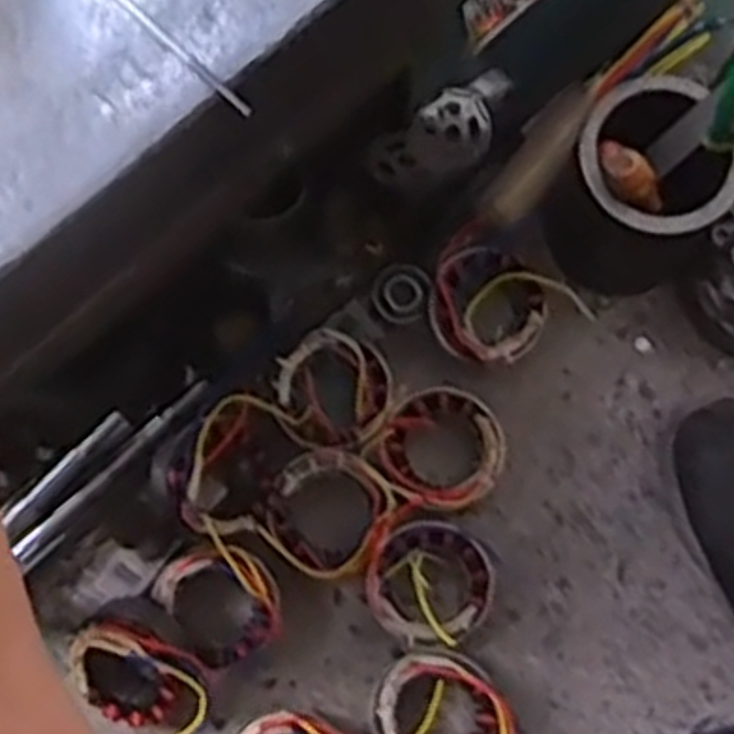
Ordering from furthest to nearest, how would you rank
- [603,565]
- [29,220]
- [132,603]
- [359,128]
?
[603,565] > [132,603] > [359,128] > [29,220]

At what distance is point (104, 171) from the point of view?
499 millimetres

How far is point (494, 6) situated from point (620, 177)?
147 mm

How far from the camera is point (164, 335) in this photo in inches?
33.25

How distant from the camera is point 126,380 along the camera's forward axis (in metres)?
0.856

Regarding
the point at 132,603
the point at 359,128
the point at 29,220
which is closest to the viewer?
the point at 29,220

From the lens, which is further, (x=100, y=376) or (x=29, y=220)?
(x=100, y=376)

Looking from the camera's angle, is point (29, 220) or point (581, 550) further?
point (581, 550)

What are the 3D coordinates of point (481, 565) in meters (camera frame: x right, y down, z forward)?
(0.082, 0.143, 0.866)

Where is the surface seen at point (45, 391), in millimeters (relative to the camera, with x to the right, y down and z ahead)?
(-223, 17, 837)

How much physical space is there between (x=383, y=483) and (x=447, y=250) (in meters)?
0.186

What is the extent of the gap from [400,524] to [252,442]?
0.401ft

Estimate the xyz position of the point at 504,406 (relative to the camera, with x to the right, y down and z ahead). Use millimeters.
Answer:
(105, 30, 924)

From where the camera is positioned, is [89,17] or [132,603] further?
[132,603]

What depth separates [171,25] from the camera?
1.684ft

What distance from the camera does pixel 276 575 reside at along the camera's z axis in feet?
2.841

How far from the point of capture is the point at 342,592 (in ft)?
2.920

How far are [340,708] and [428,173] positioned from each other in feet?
1.286

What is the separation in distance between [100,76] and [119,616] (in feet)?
1.391

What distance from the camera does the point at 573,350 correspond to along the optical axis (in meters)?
0.931

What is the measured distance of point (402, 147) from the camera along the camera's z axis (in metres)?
0.725

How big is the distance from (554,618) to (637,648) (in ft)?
0.209

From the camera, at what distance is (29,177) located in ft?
1.629
